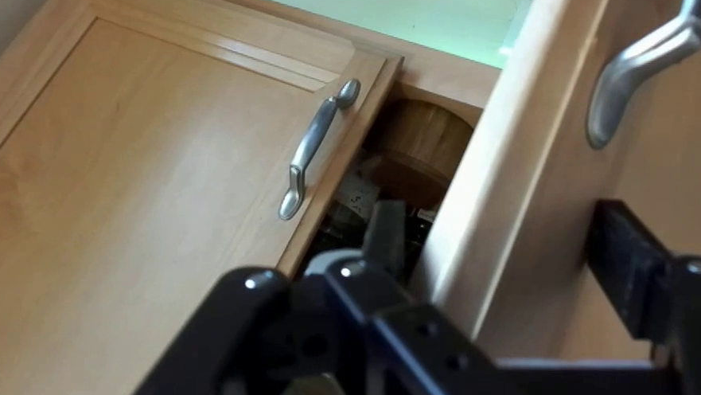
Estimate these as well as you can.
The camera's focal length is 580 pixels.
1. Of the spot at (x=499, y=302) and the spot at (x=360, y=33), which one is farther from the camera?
the spot at (x=360, y=33)
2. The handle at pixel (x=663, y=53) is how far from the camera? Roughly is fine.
approx. 5 in
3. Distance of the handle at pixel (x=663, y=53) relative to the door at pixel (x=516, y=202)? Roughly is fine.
approx. 2 in
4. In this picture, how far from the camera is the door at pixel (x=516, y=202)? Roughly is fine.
approx. 6 in
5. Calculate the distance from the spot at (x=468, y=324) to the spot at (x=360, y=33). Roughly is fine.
approx. 16 in
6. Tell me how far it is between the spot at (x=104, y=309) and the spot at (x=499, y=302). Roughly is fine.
approx. 15 in
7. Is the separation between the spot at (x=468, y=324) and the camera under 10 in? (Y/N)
Y
